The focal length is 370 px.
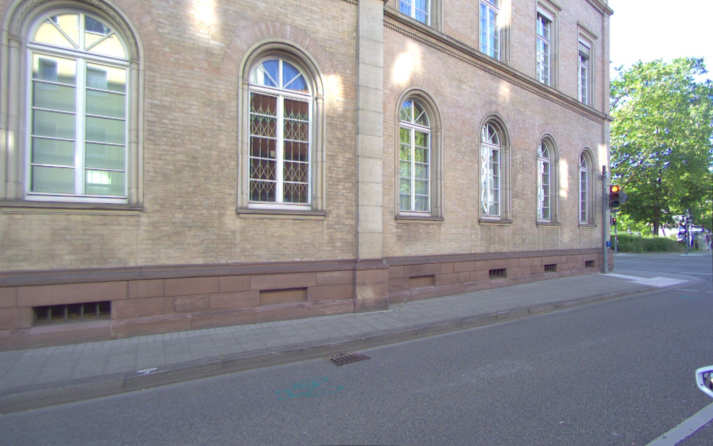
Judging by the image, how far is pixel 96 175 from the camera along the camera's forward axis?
567 centimetres

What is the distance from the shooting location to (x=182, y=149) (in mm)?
5572

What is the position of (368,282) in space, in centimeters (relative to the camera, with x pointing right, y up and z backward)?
(17, -103, -691)

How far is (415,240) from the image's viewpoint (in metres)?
8.28

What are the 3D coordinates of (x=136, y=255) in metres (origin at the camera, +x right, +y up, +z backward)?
(-3.21, -0.42, -5.29)

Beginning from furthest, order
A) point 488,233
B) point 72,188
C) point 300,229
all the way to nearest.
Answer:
point 488,233 > point 300,229 > point 72,188

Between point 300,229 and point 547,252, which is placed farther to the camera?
point 547,252

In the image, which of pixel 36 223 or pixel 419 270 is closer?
pixel 36 223

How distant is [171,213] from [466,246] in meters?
6.86

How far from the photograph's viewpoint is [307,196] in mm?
6775

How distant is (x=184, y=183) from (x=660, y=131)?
37254mm

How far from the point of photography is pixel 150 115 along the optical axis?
5.39 m

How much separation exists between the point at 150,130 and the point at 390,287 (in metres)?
5.12

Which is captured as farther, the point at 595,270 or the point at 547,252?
the point at 595,270

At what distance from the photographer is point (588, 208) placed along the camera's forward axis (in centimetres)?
1422

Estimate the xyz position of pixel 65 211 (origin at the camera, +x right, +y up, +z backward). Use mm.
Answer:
(-3936, 180, -4896)

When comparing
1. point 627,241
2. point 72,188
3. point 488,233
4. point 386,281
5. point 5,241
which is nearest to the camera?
point 5,241

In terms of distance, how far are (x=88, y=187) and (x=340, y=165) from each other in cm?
402

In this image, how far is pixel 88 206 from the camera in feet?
16.2

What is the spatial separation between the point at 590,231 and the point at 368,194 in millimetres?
11296

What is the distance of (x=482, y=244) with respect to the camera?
9.81 m

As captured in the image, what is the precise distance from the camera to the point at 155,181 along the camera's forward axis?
538cm

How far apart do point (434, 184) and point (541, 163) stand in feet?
19.9
